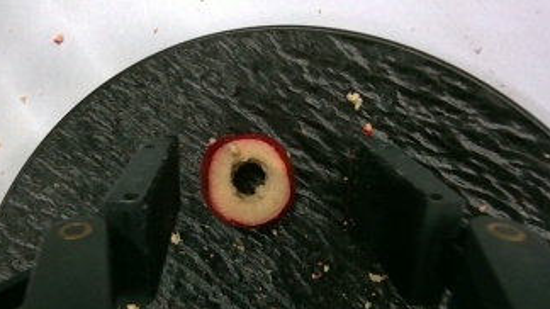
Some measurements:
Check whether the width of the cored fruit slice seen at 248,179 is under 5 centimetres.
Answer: yes
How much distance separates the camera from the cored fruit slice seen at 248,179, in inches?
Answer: 4.5 inches
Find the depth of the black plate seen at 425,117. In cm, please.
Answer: 11.3 centimetres
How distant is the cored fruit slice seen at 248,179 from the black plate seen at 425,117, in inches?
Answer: 2.3 inches
